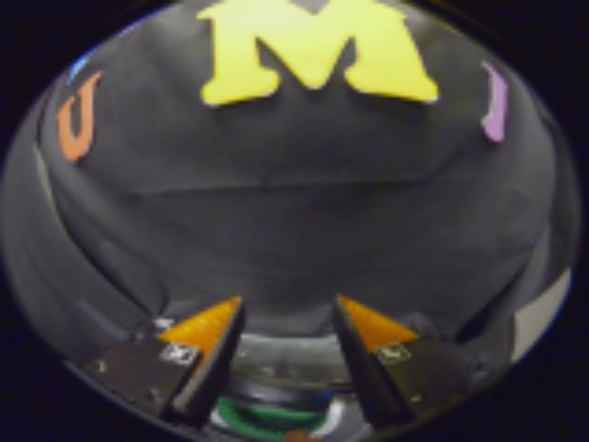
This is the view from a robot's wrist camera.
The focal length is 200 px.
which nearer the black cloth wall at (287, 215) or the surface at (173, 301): black cloth wall at (287, 215)
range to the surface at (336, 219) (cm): 40.5
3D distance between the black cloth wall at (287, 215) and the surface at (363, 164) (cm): 18.7
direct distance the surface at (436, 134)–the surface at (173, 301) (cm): 119.8
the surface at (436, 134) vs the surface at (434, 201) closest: surface at (436, 134)
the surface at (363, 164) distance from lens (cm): 31.7
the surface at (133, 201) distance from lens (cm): 38.2
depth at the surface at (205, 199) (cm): 37.8
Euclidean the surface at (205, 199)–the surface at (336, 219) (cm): 27.7
